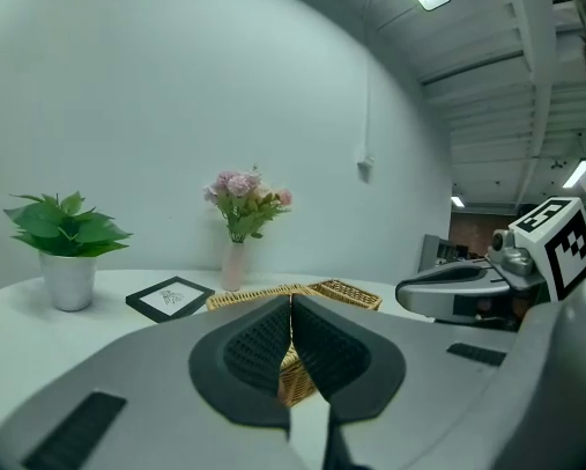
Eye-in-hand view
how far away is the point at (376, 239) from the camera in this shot ~99.3 cm.
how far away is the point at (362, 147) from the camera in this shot ~82.6 cm.
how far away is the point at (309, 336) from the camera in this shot ~9.1 cm.
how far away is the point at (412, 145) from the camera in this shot ~113.5 cm.
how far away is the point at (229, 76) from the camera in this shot ~44.9 cm.
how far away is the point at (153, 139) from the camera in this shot ~39.0 cm.
